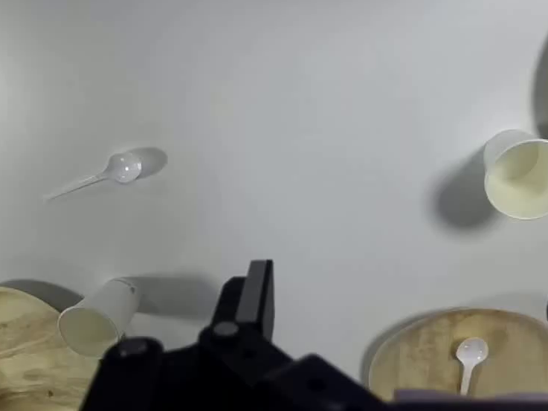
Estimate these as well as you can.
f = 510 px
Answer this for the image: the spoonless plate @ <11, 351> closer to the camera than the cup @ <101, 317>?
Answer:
no
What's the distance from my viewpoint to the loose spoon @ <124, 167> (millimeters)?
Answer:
approx. 630 millimeters
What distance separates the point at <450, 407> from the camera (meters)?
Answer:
approx. 0.082 meters
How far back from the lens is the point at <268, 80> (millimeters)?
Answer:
approx. 558 millimeters
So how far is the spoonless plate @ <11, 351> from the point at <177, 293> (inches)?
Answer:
approx. 11.9 inches
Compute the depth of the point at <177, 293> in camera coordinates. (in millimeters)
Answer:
approx. 694 millimeters
